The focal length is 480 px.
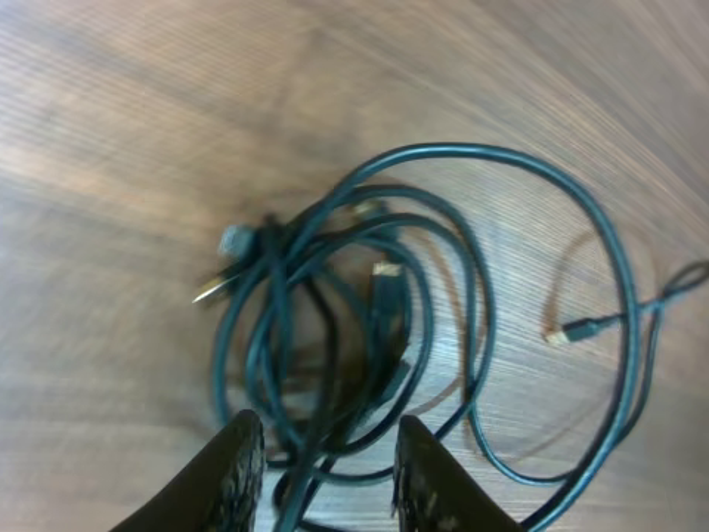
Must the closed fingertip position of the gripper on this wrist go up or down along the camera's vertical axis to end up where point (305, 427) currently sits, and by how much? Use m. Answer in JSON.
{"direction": "down", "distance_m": 0.048}

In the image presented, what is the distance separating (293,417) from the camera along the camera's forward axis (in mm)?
237

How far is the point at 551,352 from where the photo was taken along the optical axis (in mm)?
336

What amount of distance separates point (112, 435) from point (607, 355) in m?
0.34

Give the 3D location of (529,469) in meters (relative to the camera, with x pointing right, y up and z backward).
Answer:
(0.130, -0.151, -0.359)

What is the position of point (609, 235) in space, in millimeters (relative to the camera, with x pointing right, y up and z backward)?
(175, 21, -335)

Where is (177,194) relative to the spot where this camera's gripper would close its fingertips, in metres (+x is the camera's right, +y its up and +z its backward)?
(-0.064, 0.062, -0.090)

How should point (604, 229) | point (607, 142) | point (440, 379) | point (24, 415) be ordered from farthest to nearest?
point (604, 229) → point (607, 142) → point (440, 379) → point (24, 415)

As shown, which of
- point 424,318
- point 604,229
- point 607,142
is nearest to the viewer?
point 424,318

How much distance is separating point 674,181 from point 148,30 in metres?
0.36

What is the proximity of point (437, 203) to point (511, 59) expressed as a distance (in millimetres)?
85

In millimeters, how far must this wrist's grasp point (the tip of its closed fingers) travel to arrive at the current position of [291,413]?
149

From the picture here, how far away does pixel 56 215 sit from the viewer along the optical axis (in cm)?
16.6

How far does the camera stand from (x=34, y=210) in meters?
0.16

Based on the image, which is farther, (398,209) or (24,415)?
(398,209)

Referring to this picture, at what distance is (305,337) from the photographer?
23.1cm

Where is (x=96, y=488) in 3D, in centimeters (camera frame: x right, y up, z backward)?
(-10.9, -9.4, -19.7)

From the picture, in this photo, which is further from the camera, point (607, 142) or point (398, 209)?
point (607, 142)

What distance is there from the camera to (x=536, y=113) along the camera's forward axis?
0.27 meters

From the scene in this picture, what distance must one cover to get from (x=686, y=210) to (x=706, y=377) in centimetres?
20.1

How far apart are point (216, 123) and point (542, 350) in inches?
10.19

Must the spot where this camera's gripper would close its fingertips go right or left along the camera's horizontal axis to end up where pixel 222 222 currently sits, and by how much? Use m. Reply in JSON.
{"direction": "left", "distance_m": 0.050}

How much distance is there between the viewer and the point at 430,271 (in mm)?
261

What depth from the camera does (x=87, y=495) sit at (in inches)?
7.71

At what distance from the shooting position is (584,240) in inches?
12.70

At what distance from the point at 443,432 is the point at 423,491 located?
0.785ft

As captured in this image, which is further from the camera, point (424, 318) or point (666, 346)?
point (666, 346)
